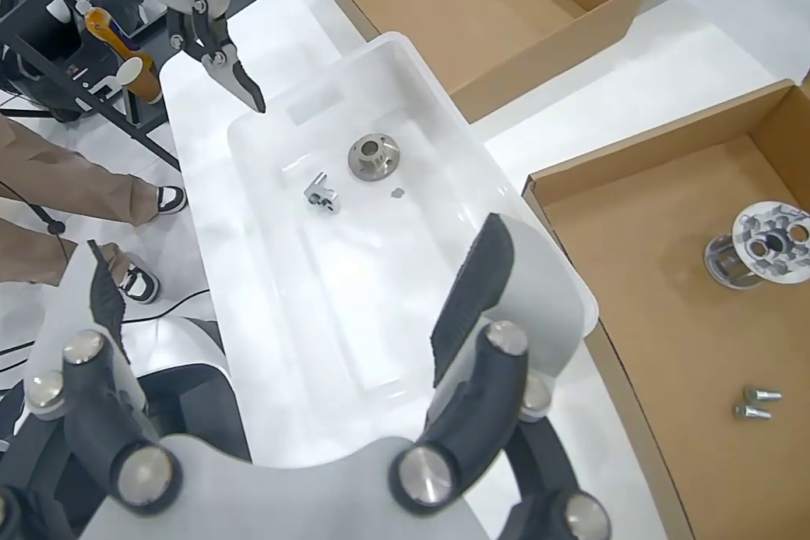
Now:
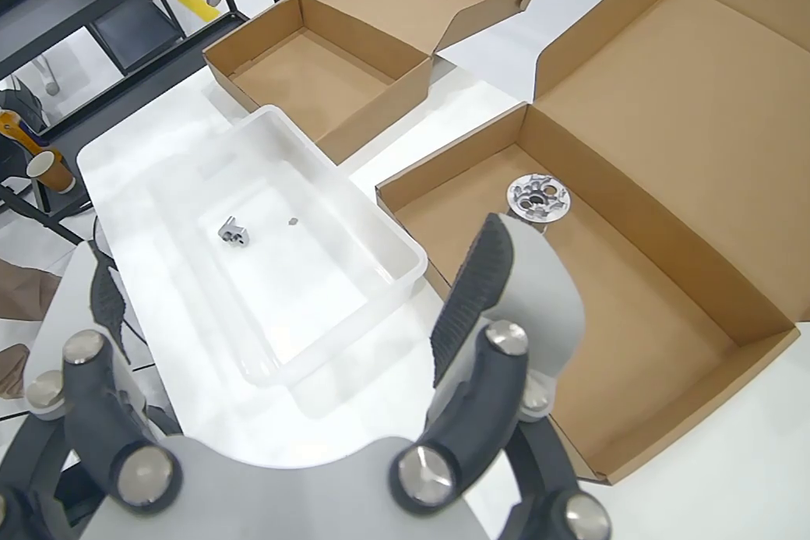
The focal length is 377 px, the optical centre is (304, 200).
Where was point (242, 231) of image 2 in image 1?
[333, 195]
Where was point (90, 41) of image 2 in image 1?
out of view
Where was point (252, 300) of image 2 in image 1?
[335, 282]
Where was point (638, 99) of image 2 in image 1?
out of view
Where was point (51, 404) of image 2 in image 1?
on the gripper
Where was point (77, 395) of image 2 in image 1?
on the gripper
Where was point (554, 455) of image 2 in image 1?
on the gripper
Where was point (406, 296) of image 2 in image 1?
hidden
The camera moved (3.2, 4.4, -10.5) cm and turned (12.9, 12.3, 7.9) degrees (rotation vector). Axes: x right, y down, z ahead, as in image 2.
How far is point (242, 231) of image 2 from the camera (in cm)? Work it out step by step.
In image 1: (333, 195)
Lens distortion: small
Corrected for the turn = (333, 195) rotated by (-12.9, -12.3, -7.9) degrees = (256, 283)
Shift in y = 283 - 231 = 52 px
Pixels from centre = 283 - 200 = 83 px
Depth = (focal length × move down - pixels from centre × move ahead) / shift = (377 × 4.4 - 83 × (-10.5)) / 52 = (1658.8 - (-871.5)) / 52 = 2530.3 / 52 = 48.7 cm
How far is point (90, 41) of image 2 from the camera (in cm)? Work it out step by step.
In image 1: out of view, so can't triangulate
Estimated depth ≈ 208.9 cm
